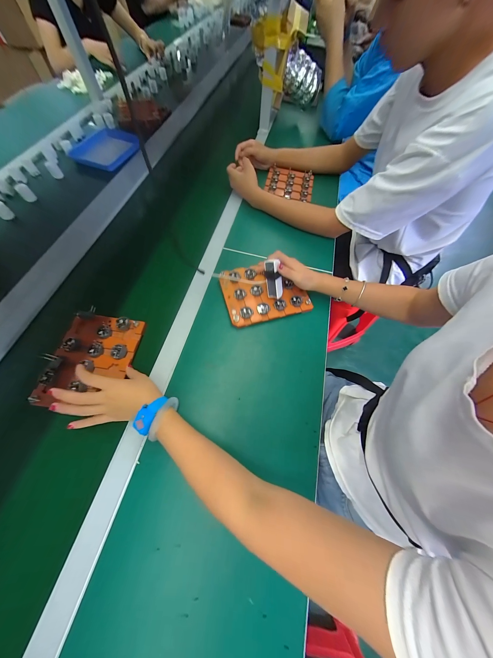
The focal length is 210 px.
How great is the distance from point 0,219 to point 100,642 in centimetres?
93.5

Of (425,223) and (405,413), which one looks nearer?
(405,413)

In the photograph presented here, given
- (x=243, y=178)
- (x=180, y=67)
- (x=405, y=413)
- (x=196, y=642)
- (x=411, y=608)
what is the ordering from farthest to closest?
1. (x=180, y=67)
2. (x=243, y=178)
3. (x=196, y=642)
4. (x=405, y=413)
5. (x=411, y=608)

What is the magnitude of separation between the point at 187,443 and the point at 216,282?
0.316 meters

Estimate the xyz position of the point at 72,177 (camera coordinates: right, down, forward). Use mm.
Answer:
(-601, -522, 719)

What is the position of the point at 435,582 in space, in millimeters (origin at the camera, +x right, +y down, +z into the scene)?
(118, 157, 129)

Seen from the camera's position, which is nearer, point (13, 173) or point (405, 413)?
point (405, 413)

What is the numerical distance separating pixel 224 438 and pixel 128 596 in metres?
0.222

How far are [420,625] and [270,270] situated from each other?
429 millimetres

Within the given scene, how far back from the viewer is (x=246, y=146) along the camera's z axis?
2.087 ft

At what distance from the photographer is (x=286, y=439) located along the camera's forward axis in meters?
0.373

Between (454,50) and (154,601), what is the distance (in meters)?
0.987

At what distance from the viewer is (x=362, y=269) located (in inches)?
26.18

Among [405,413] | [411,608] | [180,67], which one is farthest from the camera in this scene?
[180,67]

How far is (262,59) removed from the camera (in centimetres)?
70.0

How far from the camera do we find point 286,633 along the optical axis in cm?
27.0

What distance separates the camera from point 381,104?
0.547 m

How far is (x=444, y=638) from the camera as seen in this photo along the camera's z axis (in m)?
0.113

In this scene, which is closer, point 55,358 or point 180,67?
point 55,358

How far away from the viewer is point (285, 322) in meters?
0.475

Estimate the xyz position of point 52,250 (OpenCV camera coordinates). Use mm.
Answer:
(-553, -222, 593)

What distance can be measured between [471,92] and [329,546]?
62.1cm

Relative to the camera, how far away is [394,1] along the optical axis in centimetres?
30.5
